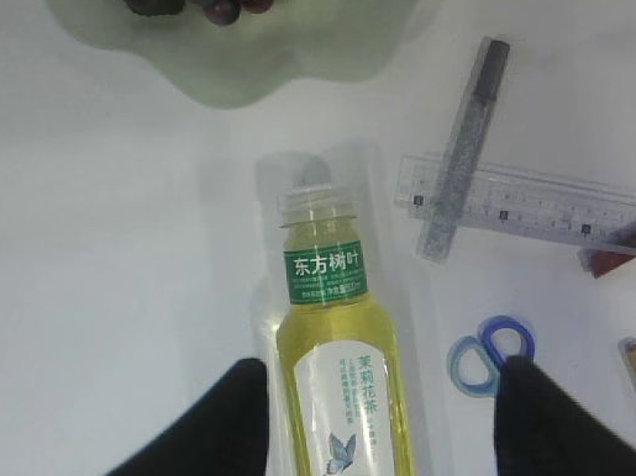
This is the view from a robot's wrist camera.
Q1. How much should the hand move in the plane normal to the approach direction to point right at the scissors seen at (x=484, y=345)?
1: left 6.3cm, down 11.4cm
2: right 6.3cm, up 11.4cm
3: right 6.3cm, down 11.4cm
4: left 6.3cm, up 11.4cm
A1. 3: right 6.3cm, down 11.4cm

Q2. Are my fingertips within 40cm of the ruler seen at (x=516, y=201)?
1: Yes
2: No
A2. 1: Yes

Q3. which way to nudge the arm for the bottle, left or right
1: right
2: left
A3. 2: left

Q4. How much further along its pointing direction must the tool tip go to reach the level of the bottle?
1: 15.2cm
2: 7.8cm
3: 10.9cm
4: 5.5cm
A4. 1: 15.2cm

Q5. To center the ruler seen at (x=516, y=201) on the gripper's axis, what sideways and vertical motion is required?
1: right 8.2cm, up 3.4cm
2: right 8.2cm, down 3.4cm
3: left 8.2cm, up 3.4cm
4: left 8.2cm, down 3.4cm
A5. 2: right 8.2cm, down 3.4cm

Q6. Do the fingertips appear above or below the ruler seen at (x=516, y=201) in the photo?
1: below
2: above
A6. 1: below

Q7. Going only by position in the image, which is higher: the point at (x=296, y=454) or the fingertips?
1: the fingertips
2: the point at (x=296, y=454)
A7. 1: the fingertips

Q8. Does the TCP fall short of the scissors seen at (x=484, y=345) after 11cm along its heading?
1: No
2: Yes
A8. 2: Yes

